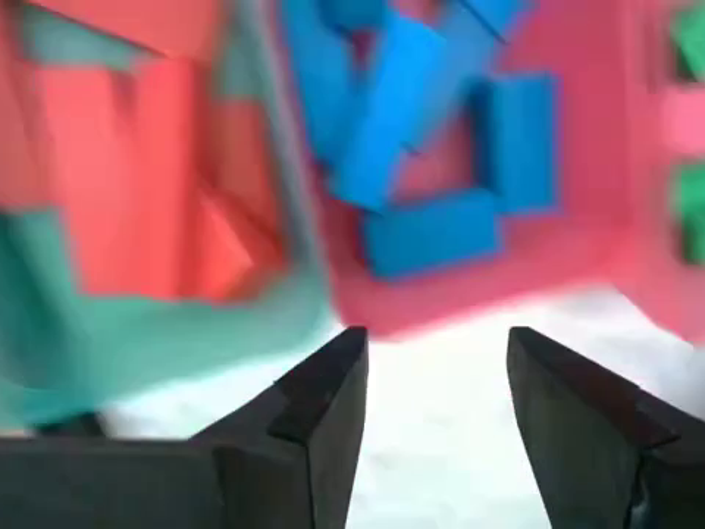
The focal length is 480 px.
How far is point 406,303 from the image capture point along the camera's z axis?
0.661ft

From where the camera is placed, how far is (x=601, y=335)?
0.895 feet

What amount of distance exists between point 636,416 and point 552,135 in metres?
0.170

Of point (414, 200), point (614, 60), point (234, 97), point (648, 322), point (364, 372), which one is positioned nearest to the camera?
point (364, 372)

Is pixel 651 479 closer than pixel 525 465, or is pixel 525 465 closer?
pixel 651 479

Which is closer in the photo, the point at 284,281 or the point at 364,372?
the point at 364,372

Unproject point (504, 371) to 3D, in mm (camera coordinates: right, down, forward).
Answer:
(88, 62, 270)

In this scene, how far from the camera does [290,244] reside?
226 mm

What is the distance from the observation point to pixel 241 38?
0.200m

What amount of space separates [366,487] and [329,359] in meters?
0.220

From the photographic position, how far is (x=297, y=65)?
0.198 m

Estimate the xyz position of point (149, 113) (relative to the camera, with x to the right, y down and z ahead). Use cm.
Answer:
(-7.6, -5.7, 18.4)

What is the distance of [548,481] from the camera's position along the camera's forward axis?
0.264 ft

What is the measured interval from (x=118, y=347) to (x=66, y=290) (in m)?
0.036

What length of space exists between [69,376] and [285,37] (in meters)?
0.176

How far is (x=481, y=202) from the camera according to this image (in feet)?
0.688

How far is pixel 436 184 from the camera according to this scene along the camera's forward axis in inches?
9.15

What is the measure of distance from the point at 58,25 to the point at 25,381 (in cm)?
14.1

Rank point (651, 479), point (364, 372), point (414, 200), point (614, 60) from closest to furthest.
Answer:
1. point (651, 479)
2. point (364, 372)
3. point (614, 60)
4. point (414, 200)

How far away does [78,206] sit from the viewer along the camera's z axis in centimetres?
19.9

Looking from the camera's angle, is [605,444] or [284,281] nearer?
[605,444]

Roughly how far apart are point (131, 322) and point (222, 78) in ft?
0.394

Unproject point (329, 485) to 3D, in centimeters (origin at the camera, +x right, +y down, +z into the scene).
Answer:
(-0.3, 3.5, 7.4)
